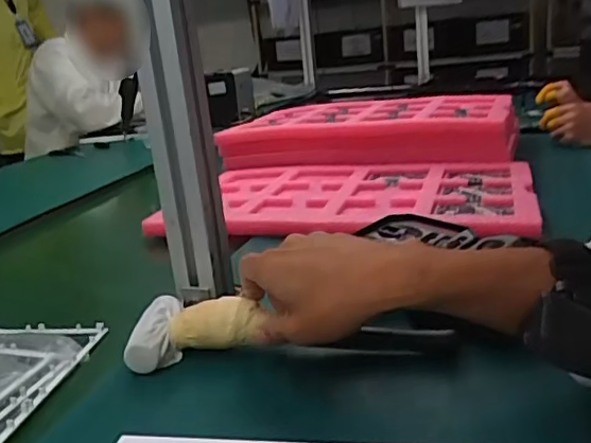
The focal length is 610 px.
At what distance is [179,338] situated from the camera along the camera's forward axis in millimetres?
469

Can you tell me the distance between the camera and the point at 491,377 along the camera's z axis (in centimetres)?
41.3

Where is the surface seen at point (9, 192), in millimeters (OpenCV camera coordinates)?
(-660, -67, 1407)

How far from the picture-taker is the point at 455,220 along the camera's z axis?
670 millimetres

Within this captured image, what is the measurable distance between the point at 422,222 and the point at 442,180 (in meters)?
0.224

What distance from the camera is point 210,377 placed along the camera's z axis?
1.524 feet

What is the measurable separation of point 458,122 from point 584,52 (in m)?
1.285

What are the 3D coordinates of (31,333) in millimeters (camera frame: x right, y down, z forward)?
(-238, 101, 551)

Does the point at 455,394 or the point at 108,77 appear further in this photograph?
the point at 108,77

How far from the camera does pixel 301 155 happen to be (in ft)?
3.375

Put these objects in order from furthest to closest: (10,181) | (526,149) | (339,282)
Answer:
(10,181) > (526,149) > (339,282)

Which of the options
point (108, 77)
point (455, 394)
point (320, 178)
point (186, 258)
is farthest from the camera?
point (108, 77)

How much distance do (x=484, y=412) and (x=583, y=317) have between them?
4.50 inches

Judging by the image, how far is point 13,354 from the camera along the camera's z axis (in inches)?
20.36

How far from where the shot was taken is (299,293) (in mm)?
379

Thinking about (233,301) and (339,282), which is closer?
(339,282)

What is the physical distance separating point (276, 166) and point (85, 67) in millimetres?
907

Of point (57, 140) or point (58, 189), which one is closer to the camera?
point (58, 189)

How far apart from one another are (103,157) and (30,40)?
4.257ft

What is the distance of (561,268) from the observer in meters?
0.359

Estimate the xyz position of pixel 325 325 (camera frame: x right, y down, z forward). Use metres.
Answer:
(0.019, 0.065, 0.381)

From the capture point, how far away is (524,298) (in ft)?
1.196

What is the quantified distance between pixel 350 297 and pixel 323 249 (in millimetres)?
41
